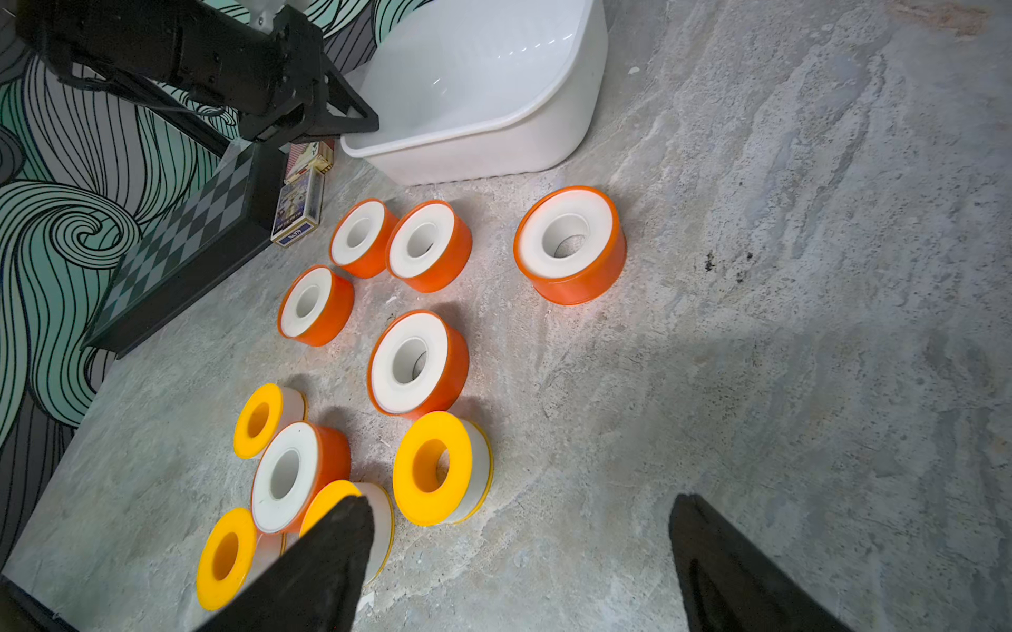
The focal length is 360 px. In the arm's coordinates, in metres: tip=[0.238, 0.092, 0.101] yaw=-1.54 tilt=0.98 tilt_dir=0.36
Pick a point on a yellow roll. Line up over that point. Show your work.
Yellow roll: at (430, 503)
Where the gripper would land: (601, 506)
Error right in the image ≈ -0.088 m
Error up in the image ≈ 0.000 m
Image right, in the arm's axes = (cos(yaw), sin(yaw)) = (cos(-1.54), sin(-1.54)) = (0.031, -1.000)
Image up, in the arm's axes = (-sin(yaw), cos(yaw)) = (1.000, 0.031)
Move = error right × image right + error up × image up = -0.088 × (0.031, -1.000) + 0.000 × (1.000, 0.031) = (-0.003, 0.088) m
New position = tip + move = (0.238, 0.092) + (-0.003, 0.088) = (0.235, 0.180) m
Length of the move = √((-0.003)² + 0.088²) = 0.088 m
Lined up before moving (within 0.02 m)? 0.088 ≥ 0.02, so no
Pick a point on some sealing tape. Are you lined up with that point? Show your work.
Sealing tape: at (314, 312)
Where the gripper would land: (601, 506)
Error right in the image ≈ -0.232 m
Error up in the image ≈ 0.135 m
Image right, in the arm's axes = (cos(yaw), sin(yaw)) = (cos(-1.54), sin(-1.54)) = (0.031, -1.000)
Image up, in the arm's axes = (-sin(yaw), cos(yaw)) = (1.000, 0.031)
Move = error right × image right + error up × image up = -0.232 × (0.031, -1.000) + 0.135 × (1.000, 0.031) = (0.128, 0.236) m
New position = tip + move = (0.238, 0.092) + (0.128, 0.236) = (0.366, 0.328) m
Length of the move = √(0.128² + 0.236²) = 0.268 m
Lined up (within 0.02 m)? 0.268 ≥ 0.02, so no
